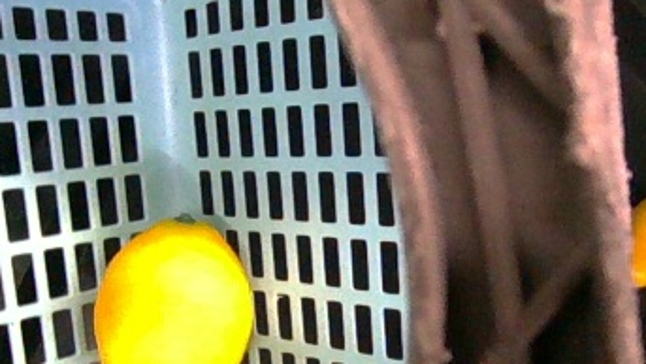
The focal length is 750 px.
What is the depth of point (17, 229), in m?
0.296
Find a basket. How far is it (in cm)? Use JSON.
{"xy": [61, 42], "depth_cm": 31.1}
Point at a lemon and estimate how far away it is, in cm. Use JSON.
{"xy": [174, 315], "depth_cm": 29.9}
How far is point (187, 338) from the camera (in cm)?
30.2
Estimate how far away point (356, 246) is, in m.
0.282
